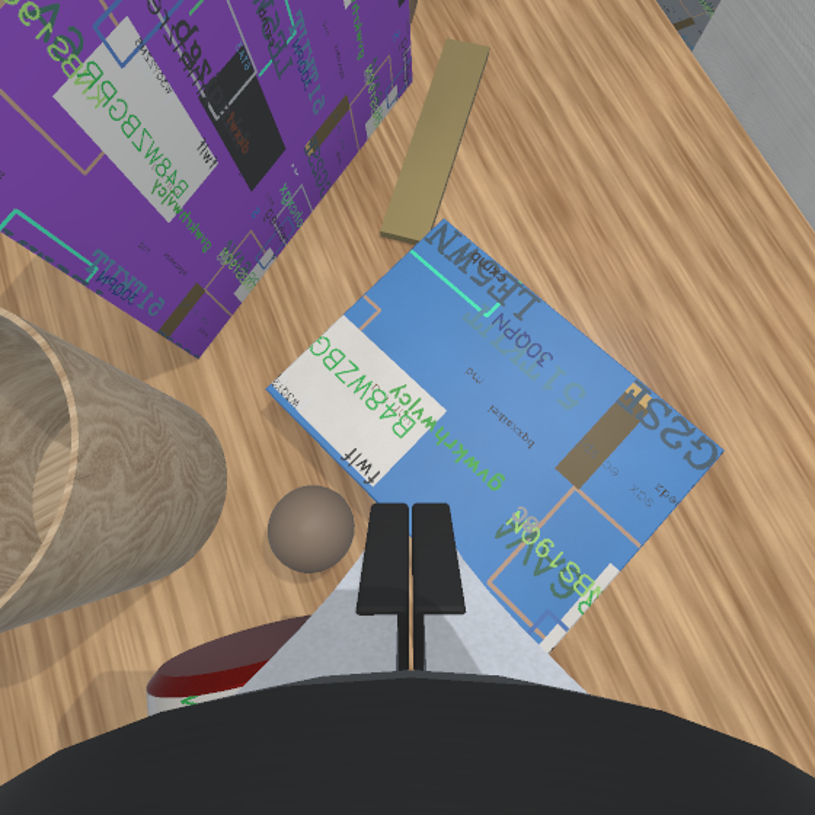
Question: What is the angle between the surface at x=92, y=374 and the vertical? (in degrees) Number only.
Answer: 3

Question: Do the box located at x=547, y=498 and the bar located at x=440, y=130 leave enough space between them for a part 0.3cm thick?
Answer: Yes

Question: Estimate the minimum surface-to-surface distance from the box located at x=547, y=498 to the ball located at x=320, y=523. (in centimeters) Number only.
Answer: 1.0

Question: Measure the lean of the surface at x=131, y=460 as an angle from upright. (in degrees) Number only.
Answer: 2

